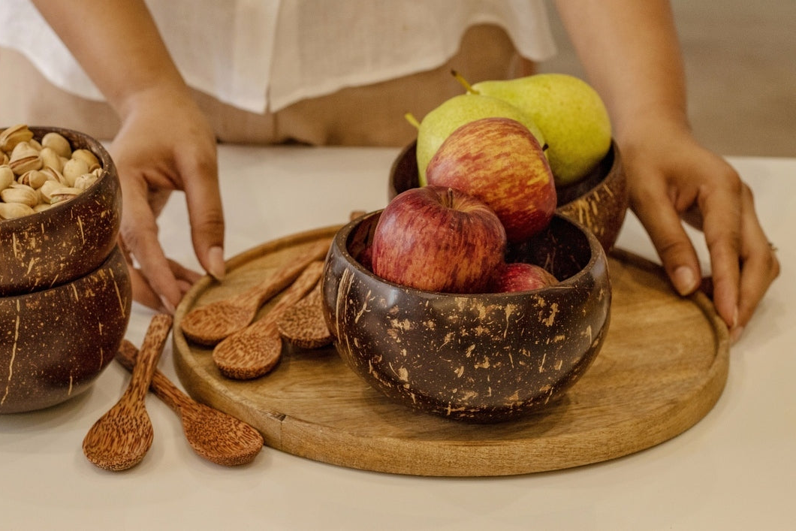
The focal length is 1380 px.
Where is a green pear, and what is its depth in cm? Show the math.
Pixel: (559, 119)
Edges: (512, 79), (602, 158)
Apparent size = √((602 − 512)² + (158 − 79)²) = 120 px
Actual size ≈ 7.4 cm
Distance = focal length × actual size / apparent size = 1380 × 7.4 / 120 = 85.1 cm
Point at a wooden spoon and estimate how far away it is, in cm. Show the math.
Pixel: (129, 409)
Edges: (106, 468), (167, 316)
Apparent size = √((167 − 106)² + (468 − 316)²) = 164 px
Actual size ≈ 8.4 cm
Distance = focal length × actual size / apparent size = 1380 × 8.4 / 164 = 70.7 cm
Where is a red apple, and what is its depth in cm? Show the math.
Pixel: (438, 241)
Edges: (374, 236), (504, 246)
Apparent size = √((504 − 374)² + (246 − 236)²) = 130 px
Actual size ≈ 6.4 cm
Distance = focal length × actual size / apparent size = 1380 × 6.4 / 130 = 67.9 cm
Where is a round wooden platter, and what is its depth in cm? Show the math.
Pixel: (395, 437)
Edges: (188, 390), (722, 382)
Apparent size = √((722 − 188)² + (390 − 382)²) = 534 px
Actual size ≈ 28.1 cm
Distance = focal length × actual size / apparent size = 1380 × 28.1 / 534 = 72.6 cm
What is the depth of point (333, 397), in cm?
73.2
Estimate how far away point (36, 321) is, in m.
0.680
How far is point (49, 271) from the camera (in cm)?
68.1
